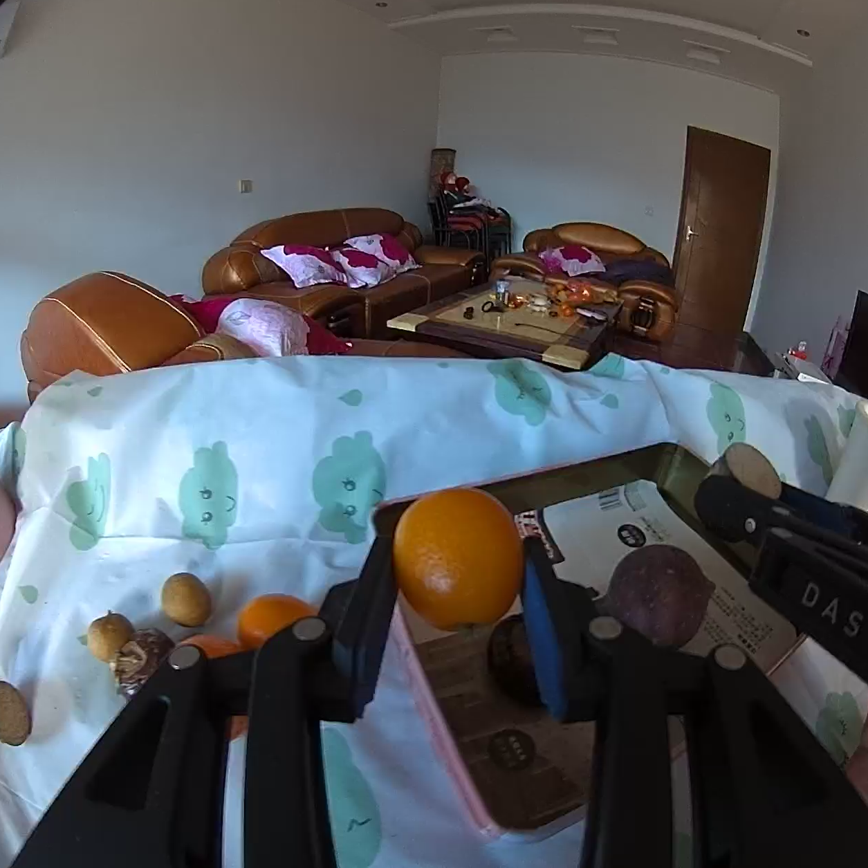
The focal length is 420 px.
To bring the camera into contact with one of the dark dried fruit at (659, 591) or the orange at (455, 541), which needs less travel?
the orange

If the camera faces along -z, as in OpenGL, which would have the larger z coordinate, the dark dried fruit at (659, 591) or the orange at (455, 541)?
the orange

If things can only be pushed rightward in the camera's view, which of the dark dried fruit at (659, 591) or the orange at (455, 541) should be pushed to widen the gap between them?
the dark dried fruit

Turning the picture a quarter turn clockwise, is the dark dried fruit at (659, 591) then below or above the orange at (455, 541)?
below

